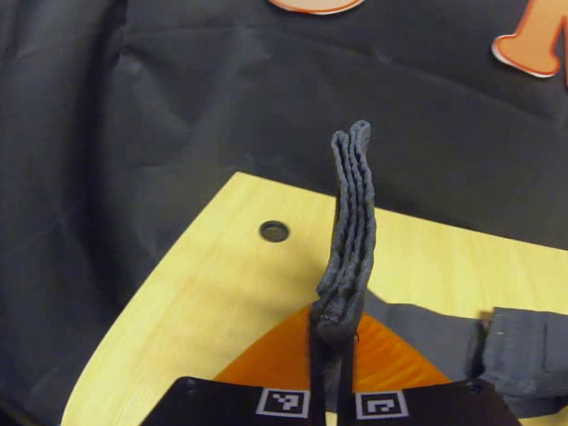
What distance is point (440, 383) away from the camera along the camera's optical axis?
0.076 meters

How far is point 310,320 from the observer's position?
0.136 meters

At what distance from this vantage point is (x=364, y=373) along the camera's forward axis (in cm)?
9.1

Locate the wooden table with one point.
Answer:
(186, 291)

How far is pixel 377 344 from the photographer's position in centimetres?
11.4

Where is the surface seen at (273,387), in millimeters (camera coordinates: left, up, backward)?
(6, -66, -83)

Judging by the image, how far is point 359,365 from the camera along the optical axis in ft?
0.322

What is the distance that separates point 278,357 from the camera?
0.105 meters

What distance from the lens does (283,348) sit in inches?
4.46

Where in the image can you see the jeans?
[535, 360]

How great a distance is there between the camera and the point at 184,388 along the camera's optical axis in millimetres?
75
